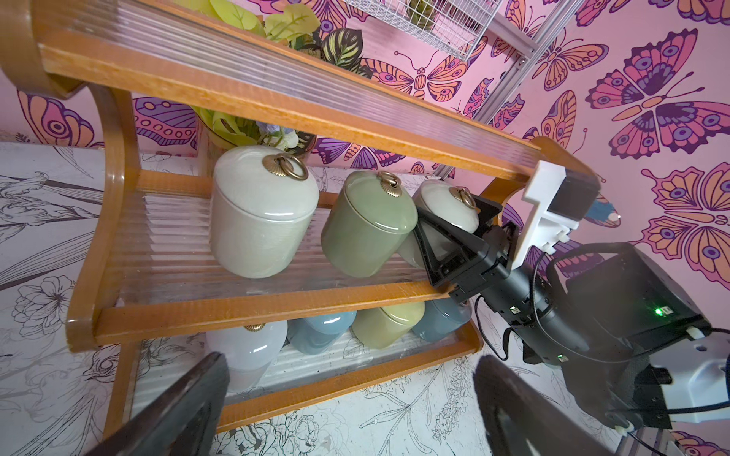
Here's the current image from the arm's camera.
[INFO] width of the tea canisters in scene: 6.8 cm
[INFO] nearest pick (the tea canisters, the shelf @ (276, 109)): the shelf
[INFO] length (the tea canisters): 9.6 cm
